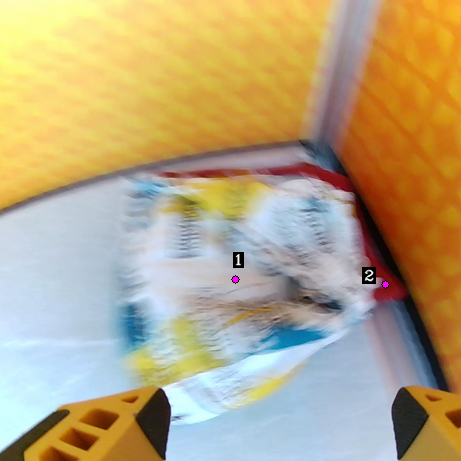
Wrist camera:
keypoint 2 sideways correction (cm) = right 13.8
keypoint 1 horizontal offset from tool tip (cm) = left 3.4
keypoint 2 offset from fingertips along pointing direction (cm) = 23.6
